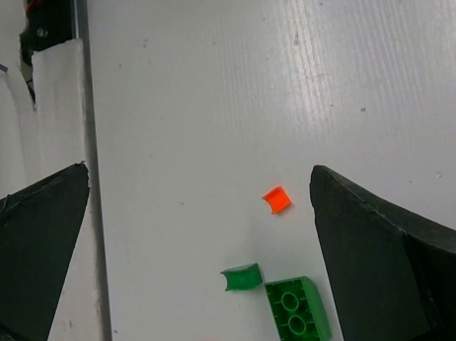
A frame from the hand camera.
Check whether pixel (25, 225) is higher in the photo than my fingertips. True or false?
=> False.
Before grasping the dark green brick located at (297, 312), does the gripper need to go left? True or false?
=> False.
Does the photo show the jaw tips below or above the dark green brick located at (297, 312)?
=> Above.
